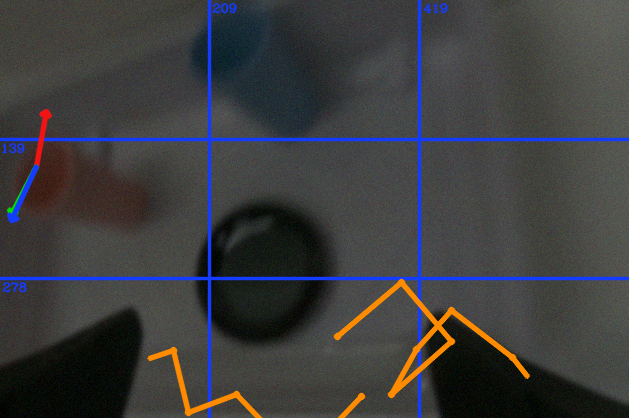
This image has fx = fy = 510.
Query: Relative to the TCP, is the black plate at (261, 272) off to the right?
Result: Nope
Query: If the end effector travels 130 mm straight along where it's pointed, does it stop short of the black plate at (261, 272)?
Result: Yep
